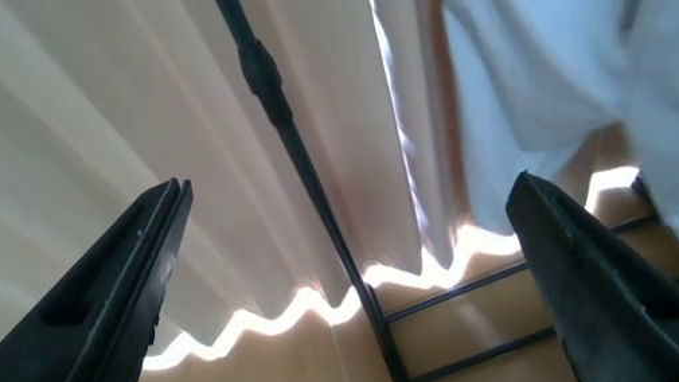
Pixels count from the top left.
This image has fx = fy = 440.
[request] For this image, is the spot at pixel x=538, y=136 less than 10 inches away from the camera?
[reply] No
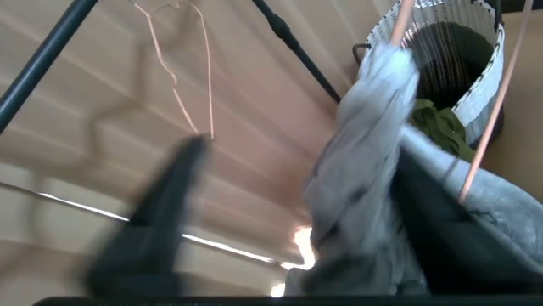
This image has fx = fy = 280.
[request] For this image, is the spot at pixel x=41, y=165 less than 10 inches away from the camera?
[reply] No
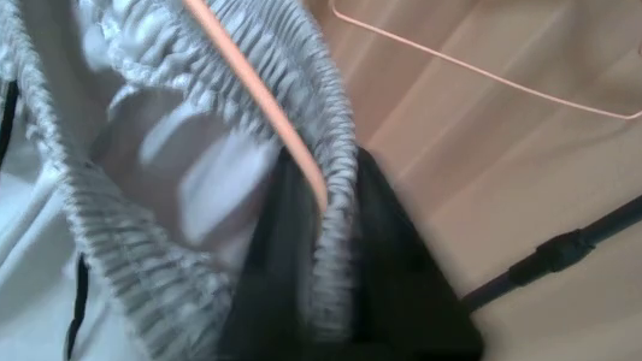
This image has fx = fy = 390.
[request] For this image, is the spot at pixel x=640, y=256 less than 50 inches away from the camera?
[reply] Yes
